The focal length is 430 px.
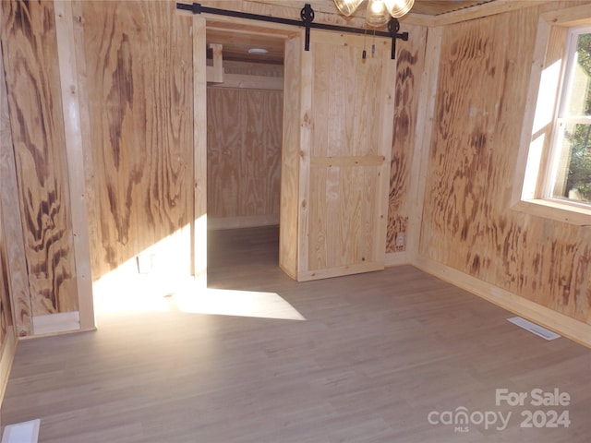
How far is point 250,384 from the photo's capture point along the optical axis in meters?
2.35

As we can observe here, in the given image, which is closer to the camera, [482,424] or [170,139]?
[482,424]

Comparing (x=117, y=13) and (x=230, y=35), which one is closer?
(x=117, y=13)

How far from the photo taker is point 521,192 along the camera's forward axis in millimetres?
3260

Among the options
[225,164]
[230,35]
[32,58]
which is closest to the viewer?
[32,58]

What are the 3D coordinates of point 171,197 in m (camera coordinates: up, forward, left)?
(0.19, 3.36, 0.96)

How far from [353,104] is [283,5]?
0.98 metres

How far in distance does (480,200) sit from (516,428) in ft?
6.52

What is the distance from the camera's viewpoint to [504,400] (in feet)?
7.49

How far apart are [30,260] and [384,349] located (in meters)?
2.28

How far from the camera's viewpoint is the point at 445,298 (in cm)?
358

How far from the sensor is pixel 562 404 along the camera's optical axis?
2258mm

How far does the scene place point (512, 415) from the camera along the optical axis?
2164 millimetres

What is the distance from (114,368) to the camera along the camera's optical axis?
8.10 ft

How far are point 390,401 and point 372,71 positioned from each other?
2.72m

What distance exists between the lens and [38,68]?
2.50 metres

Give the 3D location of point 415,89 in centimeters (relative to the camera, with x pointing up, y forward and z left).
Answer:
(122, 403, -111)

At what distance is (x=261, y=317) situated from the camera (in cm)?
316

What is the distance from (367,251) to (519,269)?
1.31 m

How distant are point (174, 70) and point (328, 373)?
2351mm

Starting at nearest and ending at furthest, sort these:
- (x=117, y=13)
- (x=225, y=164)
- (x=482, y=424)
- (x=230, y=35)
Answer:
(x=482, y=424) < (x=117, y=13) < (x=230, y=35) < (x=225, y=164)

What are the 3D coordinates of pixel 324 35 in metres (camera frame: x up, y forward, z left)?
(1.51, 3.53, -0.24)
